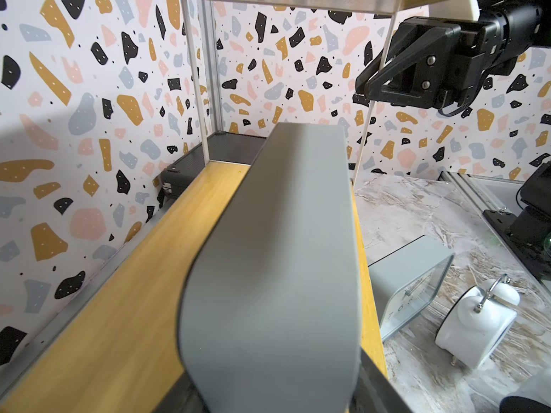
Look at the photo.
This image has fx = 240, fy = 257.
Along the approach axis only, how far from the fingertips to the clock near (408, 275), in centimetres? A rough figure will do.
15 cm
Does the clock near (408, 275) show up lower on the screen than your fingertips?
No
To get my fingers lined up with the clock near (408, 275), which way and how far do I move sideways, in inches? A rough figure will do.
Right: 6 in
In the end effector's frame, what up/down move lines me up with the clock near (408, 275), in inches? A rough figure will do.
Down: 3 in
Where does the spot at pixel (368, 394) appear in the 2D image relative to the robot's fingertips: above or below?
Below
